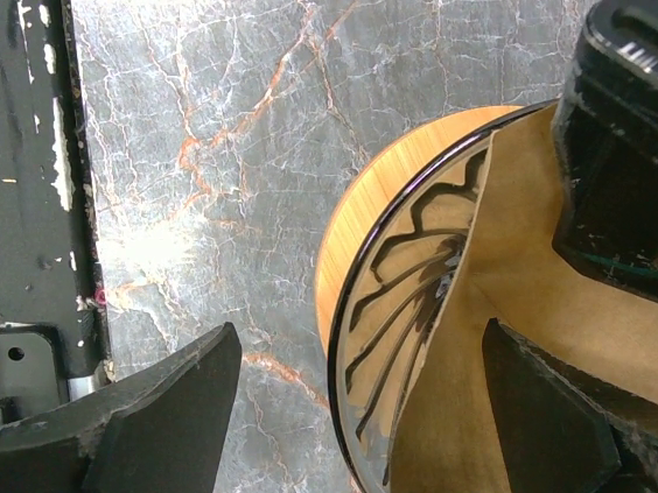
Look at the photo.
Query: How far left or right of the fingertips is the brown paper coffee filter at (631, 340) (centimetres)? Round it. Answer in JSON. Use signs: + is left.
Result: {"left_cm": -8}
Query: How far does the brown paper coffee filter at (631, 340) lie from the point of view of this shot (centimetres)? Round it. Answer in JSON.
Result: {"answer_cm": 14}
